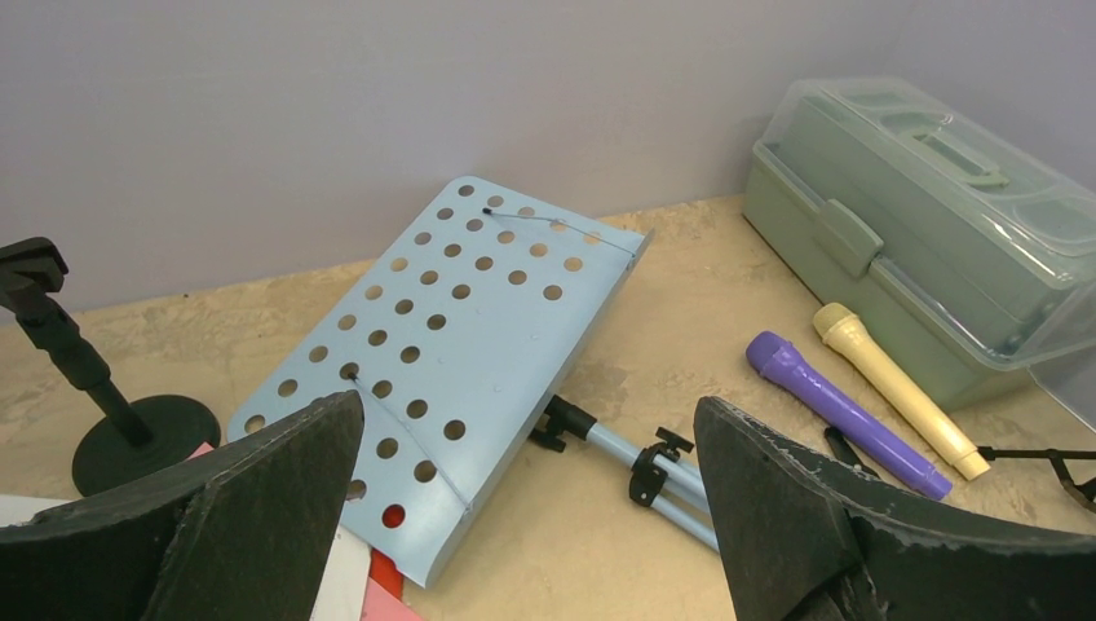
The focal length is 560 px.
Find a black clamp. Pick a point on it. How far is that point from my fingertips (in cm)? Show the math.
Where the fingertips would meet: pixel (527, 405), depth ≈ 14.8 cm
Black clamp: pixel (649, 475), depth ≈ 49.4 cm
Ahead = object depth - fingertip depth = 49.4 - 14.8 = 34.6 cm
Right of the fingertips ≈ 9.1 cm
Down from the fingertips ≈ 11.9 cm
Straight-line distance = sqrt(ahead^2 + right^2 + down^2) = sqrt(34.6^2 + 9.1^2 + 11.9^2) = 37.7 cm
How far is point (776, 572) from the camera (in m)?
0.095
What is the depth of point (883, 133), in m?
0.629
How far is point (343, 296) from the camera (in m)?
0.655
